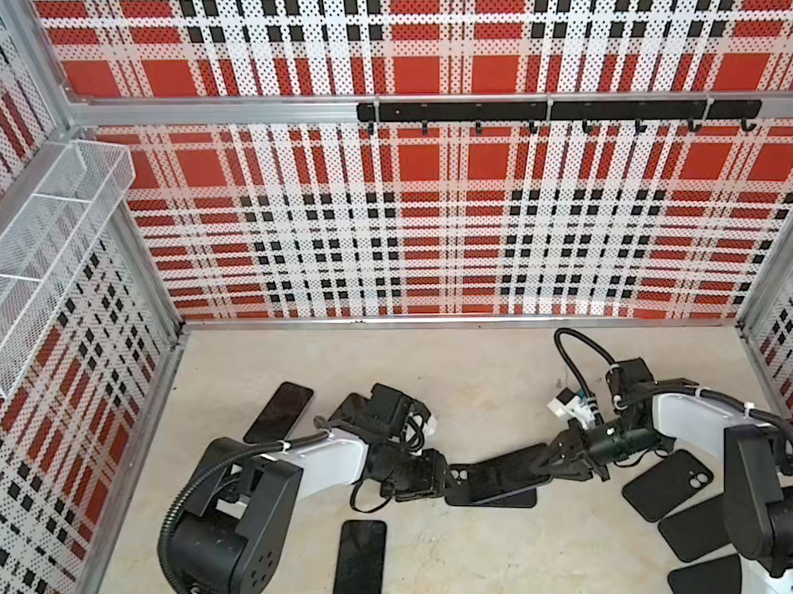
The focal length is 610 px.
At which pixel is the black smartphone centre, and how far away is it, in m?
(357, 591), 0.883 m
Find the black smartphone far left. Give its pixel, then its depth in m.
(289, 401), 1.117 m
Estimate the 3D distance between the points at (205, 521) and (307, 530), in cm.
42.8
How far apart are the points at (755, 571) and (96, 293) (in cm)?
103.2
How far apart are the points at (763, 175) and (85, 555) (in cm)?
127.6
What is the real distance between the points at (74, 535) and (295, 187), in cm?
66.3
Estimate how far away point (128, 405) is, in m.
1.12
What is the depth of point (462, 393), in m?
1.11
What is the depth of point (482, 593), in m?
0.89
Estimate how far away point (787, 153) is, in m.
0.99
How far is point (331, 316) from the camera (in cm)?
128.9
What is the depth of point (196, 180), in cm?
102.3
